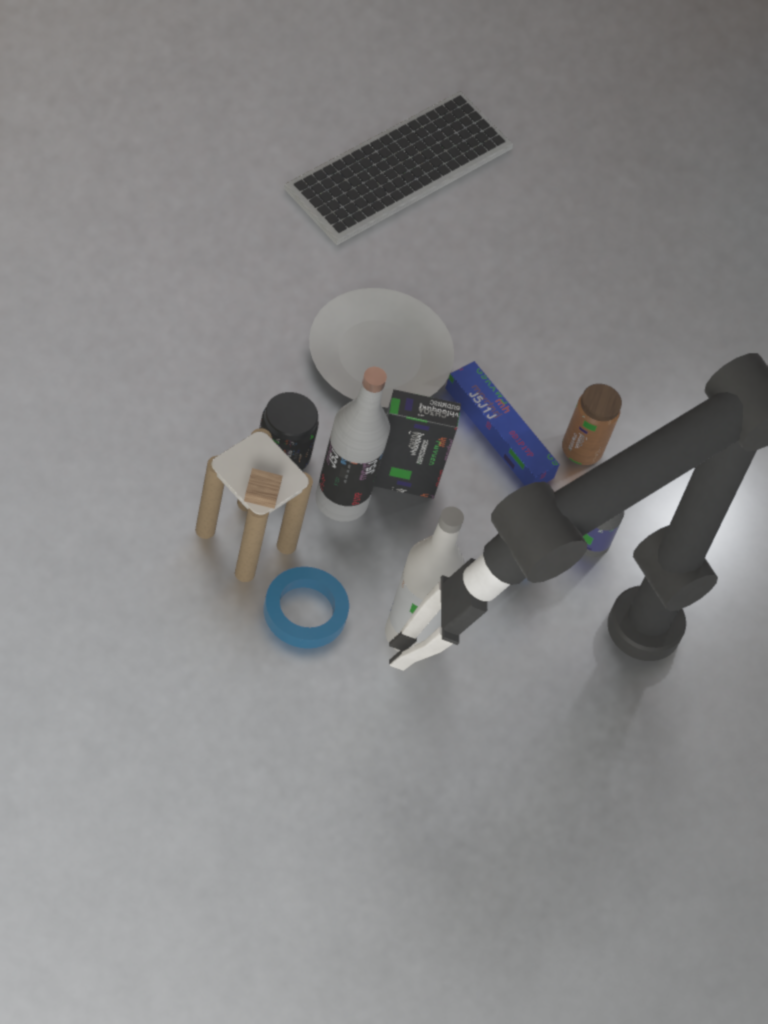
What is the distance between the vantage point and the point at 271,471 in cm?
327.9

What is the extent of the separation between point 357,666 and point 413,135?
3.087 ft

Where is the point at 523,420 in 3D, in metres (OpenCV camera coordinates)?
(0.201, -0.132, 3.550)

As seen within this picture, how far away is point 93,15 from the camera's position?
3882 mm

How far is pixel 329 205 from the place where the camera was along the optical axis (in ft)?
12.245

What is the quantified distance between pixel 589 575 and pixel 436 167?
0.737 meters

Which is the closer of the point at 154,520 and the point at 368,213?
the point at 154,520

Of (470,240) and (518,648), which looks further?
(470,240)

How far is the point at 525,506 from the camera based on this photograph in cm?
284.2

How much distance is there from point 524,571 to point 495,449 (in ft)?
2.396

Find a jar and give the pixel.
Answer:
(592, 424)

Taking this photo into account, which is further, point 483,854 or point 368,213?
point 368,213

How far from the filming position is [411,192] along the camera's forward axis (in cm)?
377.2

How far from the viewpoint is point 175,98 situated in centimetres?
381.8

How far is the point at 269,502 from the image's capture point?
3.238 metres

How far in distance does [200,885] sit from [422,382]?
0.858 m

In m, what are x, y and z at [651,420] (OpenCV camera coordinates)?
(0.394, -0.135, 3.636)

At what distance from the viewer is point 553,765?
3.303 metres
